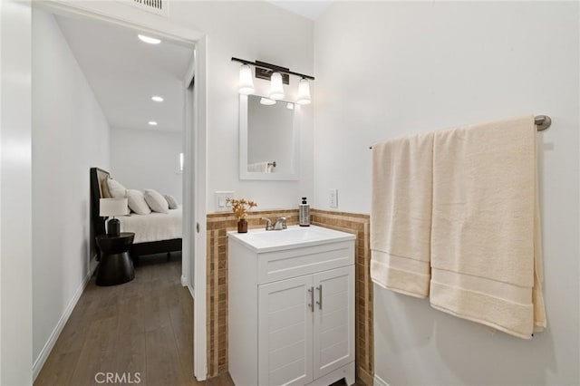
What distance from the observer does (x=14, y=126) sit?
107 centimetres

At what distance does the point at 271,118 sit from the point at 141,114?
3904 mm

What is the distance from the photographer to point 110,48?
2.28 metres

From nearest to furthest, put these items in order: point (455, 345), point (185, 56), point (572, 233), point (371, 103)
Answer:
point (572, 233), point (455, 345), point (371, 103), point (185, 56)

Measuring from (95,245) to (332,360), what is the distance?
12.4ft

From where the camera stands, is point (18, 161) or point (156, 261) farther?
point (156, 261)

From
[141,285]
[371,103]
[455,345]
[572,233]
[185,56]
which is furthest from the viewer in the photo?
[141,285]

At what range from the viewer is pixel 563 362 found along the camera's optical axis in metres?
0.81

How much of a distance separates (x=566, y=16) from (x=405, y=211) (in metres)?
0.84

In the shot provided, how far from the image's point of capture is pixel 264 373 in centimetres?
121

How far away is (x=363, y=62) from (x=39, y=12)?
7.12 ft

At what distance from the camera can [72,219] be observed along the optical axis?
2.46 m

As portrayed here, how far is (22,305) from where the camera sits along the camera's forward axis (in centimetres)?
112

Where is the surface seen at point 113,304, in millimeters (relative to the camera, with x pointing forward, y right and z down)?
(2457, -1767, 1122)

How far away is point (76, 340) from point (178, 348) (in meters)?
0.83

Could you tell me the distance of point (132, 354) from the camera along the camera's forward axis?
1.73 m

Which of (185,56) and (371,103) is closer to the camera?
(371,103)

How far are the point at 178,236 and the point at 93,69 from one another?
2436 mm

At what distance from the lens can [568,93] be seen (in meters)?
0.80

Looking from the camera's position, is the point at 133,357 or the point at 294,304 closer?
the point at 294,304

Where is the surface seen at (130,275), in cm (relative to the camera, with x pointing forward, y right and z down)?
(308, -200, 103)

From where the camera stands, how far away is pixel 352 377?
1.50 metres

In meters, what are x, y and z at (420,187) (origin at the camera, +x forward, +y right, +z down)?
(1.12, 0.60, -0.03)
